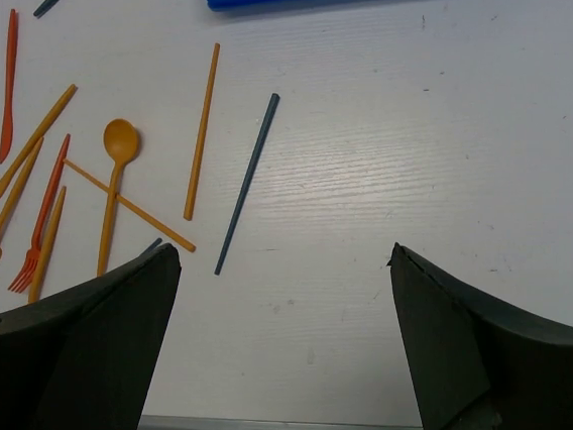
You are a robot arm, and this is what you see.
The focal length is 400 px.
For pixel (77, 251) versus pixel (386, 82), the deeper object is pixel (77, 251).
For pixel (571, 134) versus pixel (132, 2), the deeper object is pixel (132, 2).
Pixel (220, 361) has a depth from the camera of 38.0 cm.
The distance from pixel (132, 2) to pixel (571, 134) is 47.2 cm.
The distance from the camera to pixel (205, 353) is 38.4 cm.
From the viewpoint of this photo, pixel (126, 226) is 41.9 cm away.
